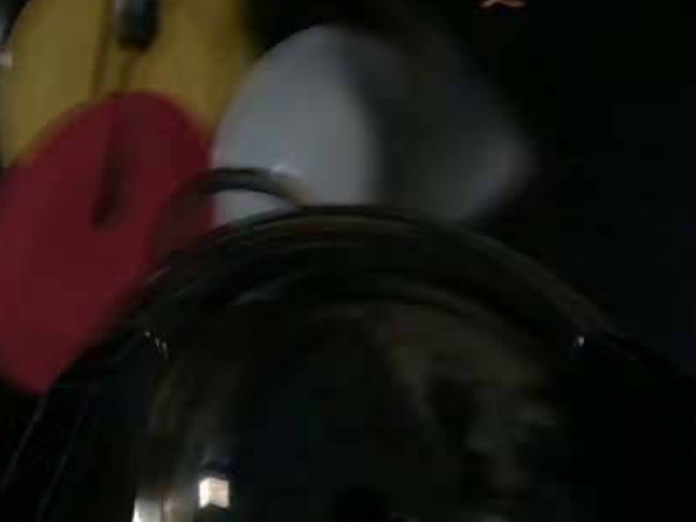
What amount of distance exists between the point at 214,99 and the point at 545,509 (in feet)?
1.077

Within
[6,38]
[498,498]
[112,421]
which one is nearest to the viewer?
[112,421]

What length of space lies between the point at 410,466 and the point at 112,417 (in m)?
0.075

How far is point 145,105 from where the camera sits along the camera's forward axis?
0.420 meters

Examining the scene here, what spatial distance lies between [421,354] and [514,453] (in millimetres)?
26

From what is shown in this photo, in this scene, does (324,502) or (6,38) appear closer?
(324,502)

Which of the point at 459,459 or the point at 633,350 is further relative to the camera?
the point at 459,459

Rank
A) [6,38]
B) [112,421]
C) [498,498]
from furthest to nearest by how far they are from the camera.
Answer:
[6,38], [498,498], [112,421]

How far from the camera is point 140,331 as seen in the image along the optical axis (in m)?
0.099

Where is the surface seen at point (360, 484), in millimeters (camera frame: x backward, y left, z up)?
(-146, -2, -47)

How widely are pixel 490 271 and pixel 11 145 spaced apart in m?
0.448

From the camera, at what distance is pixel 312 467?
0.149 m

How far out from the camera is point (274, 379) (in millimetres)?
149

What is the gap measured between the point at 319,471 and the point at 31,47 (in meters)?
0.453

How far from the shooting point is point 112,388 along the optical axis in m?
0.085

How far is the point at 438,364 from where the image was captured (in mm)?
135

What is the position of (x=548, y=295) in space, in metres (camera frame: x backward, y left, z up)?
(-0.116, -0.033, -0.006)

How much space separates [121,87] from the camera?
43.7 cm

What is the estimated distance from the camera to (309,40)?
357 millimetres

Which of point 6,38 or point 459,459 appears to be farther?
point 6,38

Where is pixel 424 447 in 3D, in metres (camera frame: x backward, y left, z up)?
(-0.139, -0.015, -0.037)

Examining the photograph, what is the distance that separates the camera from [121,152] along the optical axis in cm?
42.1
